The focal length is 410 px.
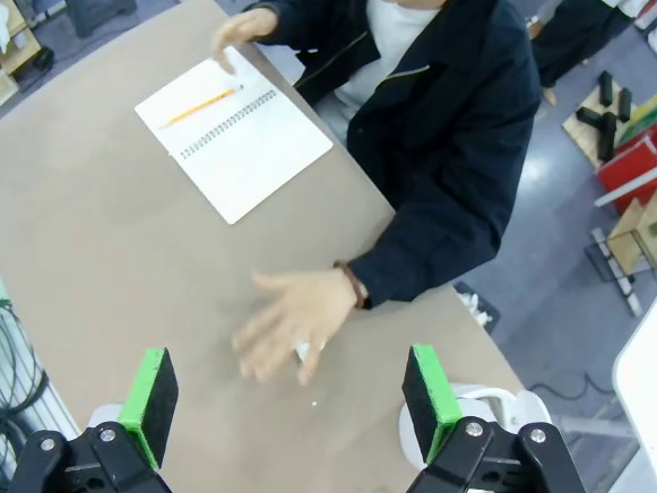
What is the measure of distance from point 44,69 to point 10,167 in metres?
1.483

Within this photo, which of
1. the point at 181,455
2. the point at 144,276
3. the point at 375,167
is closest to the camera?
the point at 181,455

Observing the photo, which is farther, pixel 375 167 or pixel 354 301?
pixel 375 167

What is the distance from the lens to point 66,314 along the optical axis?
53.4 cm

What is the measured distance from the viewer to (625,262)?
1.533m

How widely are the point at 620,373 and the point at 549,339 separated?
40.45 inches

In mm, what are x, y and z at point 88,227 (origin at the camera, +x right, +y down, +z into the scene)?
(-376, -32, 571)

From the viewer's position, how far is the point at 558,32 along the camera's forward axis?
4.544ft

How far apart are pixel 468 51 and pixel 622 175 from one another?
5.726 feet

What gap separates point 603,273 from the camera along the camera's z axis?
169.2cm

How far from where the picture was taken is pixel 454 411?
0.100 metres

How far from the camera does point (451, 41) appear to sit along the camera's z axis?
509mm

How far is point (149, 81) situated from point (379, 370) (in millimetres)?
617

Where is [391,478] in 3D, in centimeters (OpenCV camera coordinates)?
(9.5, 34.3, 53.7)

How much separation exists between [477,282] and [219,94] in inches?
51.10

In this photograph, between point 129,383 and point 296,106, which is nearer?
point 129,383

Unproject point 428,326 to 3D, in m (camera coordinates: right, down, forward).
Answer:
(0.151, 0.120, 0.602)

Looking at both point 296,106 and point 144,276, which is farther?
point 296,106

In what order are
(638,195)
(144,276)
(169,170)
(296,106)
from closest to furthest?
1. (144,276)
2. (169,170)
3. (296,106)
4. (638,195)

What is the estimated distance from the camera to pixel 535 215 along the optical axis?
1714mm

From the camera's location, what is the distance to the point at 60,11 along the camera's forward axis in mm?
1649

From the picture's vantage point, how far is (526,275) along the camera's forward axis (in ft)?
5.368

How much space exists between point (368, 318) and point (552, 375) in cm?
138.6
